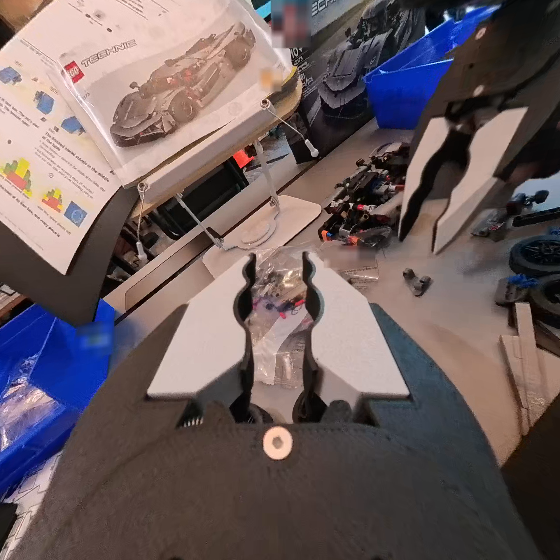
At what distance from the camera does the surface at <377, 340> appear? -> 3 in
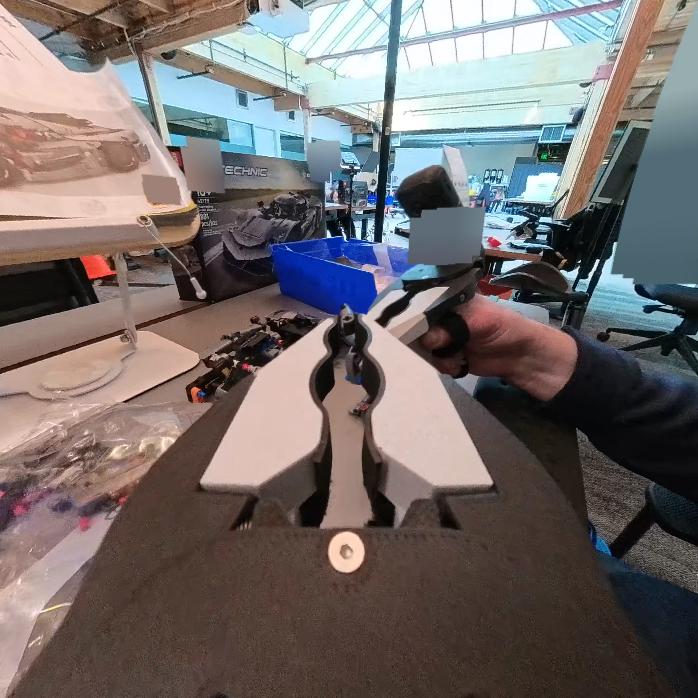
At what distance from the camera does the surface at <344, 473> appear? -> 10 in
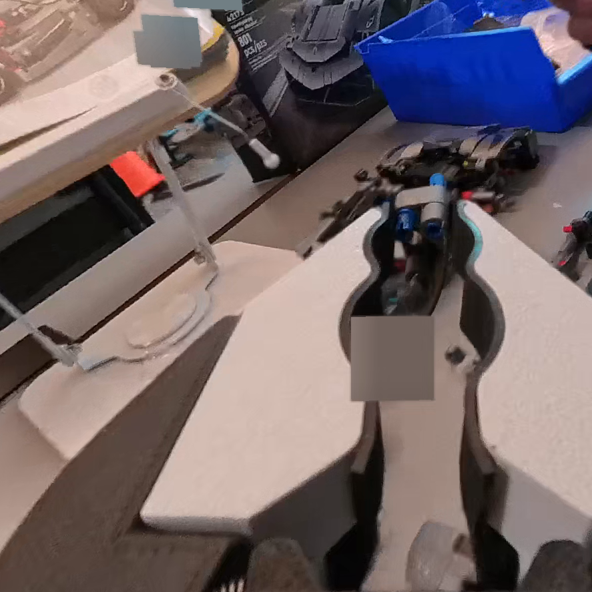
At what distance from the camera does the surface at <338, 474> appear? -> 3 in
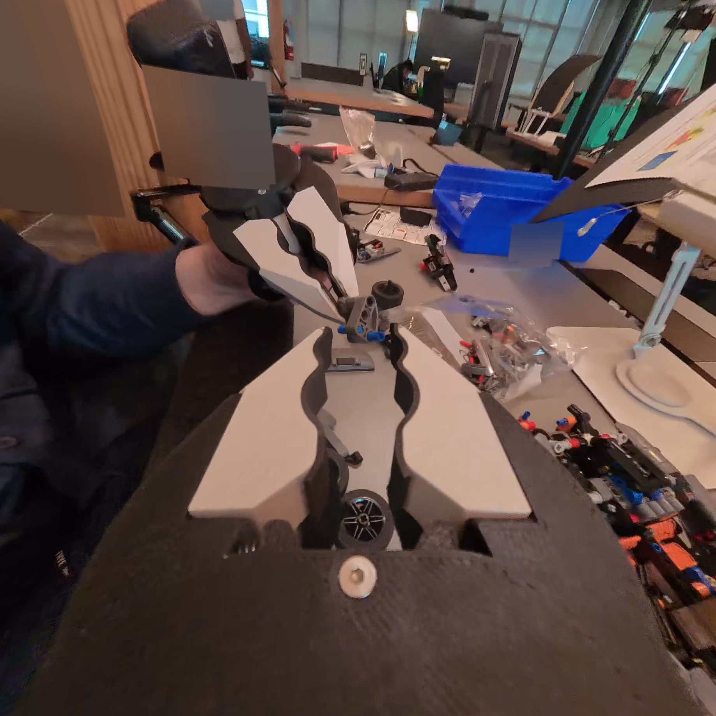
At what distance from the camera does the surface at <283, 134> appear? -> 43 in
